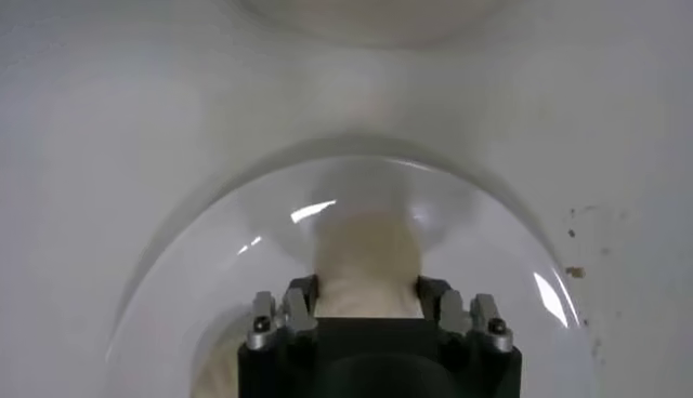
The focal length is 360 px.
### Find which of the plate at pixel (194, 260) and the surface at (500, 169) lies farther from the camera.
The surface at (500, 169).

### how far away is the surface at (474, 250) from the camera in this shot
24.9 cm.

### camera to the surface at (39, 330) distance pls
23.6 cm.

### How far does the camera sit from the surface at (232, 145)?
25.8 cm.

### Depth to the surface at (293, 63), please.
26.7 cm.

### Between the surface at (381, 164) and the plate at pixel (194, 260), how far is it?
13.9 cm.

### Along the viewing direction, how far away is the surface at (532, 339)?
24.8 cm.

